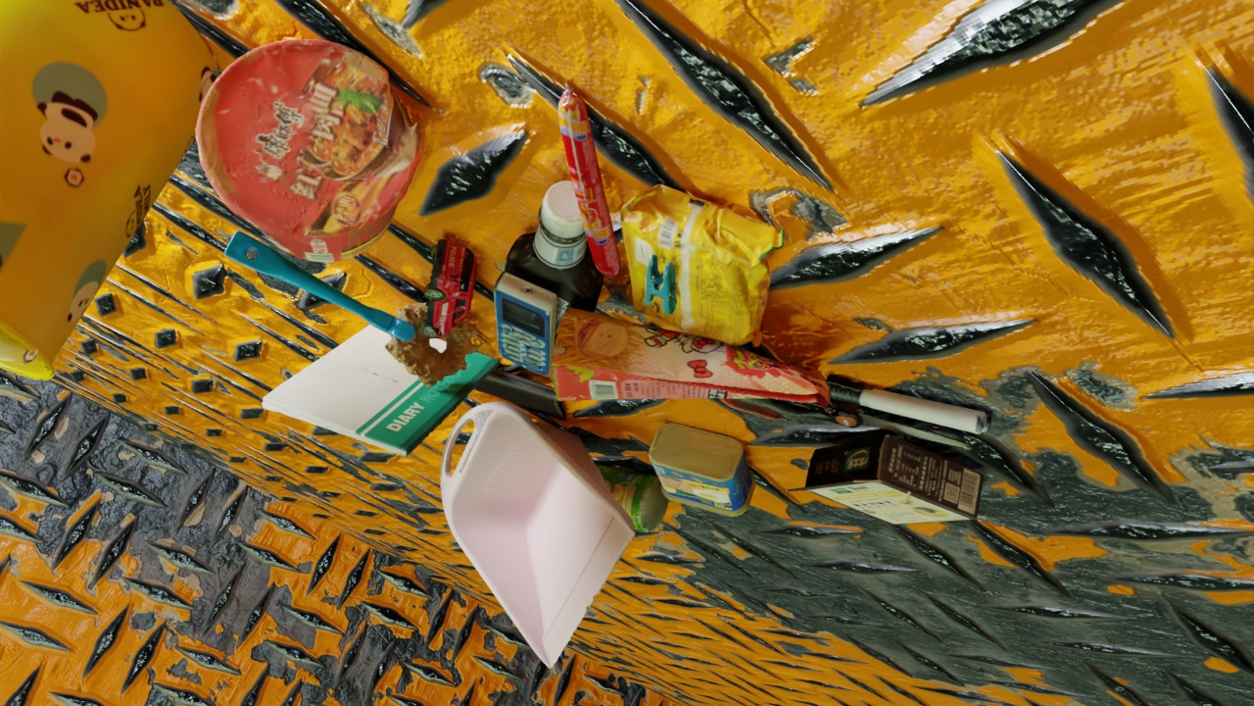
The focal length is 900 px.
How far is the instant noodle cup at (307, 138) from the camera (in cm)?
62.9
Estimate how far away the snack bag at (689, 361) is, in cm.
69.0
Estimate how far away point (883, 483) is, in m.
0.765
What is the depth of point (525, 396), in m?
1.007
